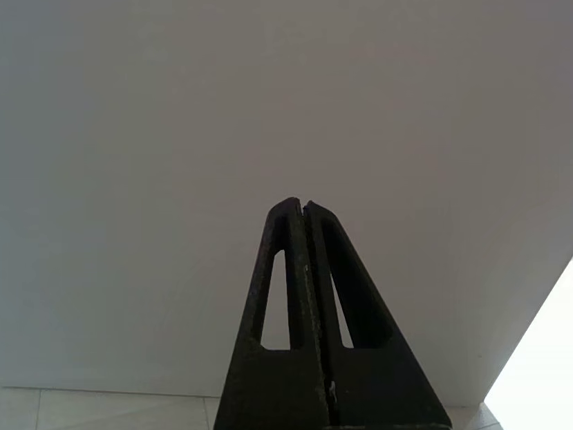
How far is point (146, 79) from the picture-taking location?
1.488 ft

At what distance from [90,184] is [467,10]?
438mm

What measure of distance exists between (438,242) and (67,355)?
652mm

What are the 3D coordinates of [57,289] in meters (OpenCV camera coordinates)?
(-0.347, 0.113, 0.662)

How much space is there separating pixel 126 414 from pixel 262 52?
0.724 m

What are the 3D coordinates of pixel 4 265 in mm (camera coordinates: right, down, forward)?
(-411, 73, 630)

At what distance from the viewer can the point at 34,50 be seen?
1.426ft

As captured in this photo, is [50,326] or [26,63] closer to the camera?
[26,63]

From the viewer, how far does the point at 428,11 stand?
413 millimetres

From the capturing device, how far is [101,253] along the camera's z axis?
0.611m

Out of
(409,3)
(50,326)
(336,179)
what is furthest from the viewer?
(50,326)

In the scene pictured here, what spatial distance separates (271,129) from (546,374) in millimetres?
842

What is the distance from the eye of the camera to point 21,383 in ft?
2.782

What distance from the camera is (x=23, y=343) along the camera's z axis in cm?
76.0

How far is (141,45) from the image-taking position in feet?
1.419

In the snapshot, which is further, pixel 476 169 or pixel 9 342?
pixel 9 342

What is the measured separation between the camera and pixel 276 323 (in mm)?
663

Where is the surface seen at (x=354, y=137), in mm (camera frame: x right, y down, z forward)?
(71, -82, 494)

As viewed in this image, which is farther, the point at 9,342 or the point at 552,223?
the point at 9,342

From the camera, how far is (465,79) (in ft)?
1.482

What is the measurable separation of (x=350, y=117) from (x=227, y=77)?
0.434 ft

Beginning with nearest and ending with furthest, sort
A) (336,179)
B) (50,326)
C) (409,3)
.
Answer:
(409,3), (336,179), (50,326)

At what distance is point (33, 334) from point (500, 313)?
74.7 cm
